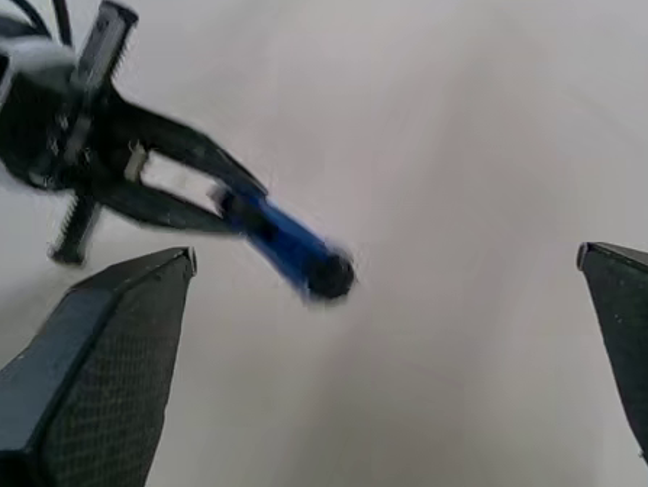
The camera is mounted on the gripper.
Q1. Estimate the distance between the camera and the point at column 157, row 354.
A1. 8.8 cm

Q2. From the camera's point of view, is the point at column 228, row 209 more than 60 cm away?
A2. No

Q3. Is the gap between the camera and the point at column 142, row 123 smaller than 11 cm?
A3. No

